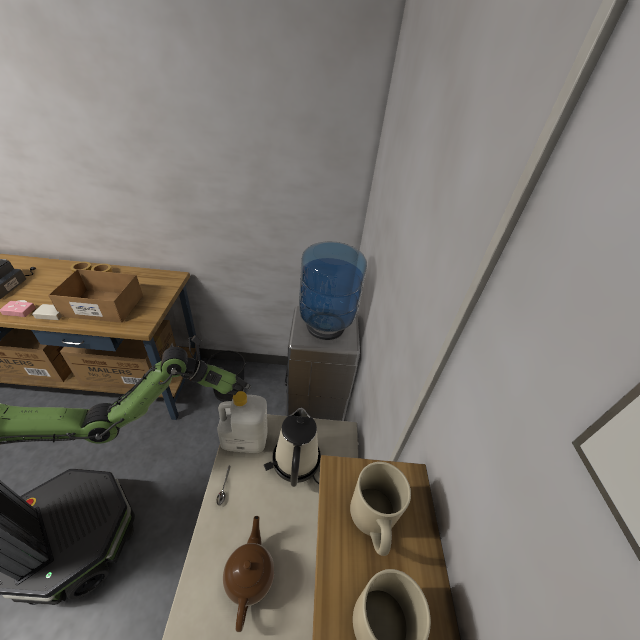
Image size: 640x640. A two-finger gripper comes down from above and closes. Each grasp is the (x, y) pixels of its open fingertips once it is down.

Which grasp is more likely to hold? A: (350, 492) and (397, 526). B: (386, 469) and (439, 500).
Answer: A

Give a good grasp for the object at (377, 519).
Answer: [[350, 487], [404, 521]]

